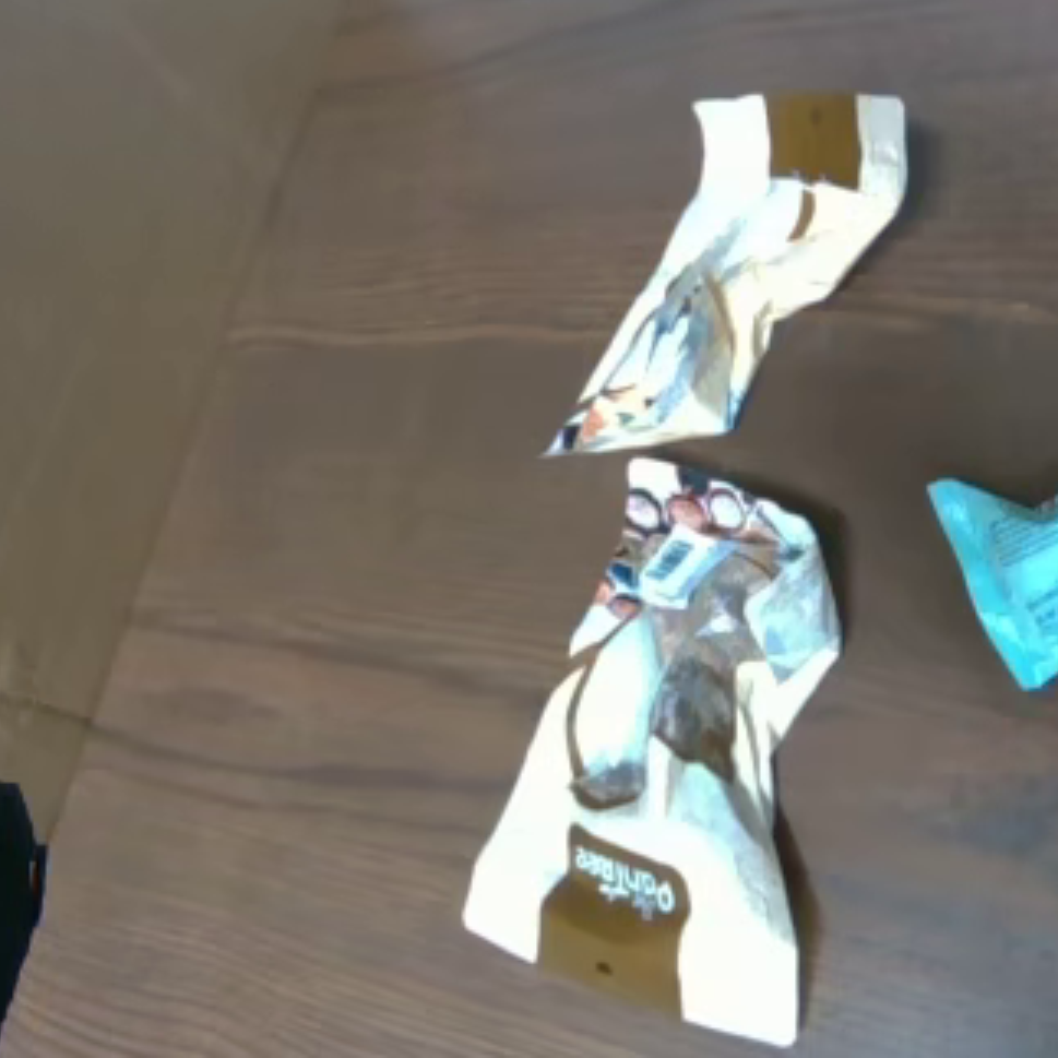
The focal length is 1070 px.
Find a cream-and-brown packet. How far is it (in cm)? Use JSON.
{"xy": [804, 175], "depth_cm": 49.3}
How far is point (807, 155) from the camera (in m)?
0.501
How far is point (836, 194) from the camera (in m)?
0.479
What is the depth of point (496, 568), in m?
0.544
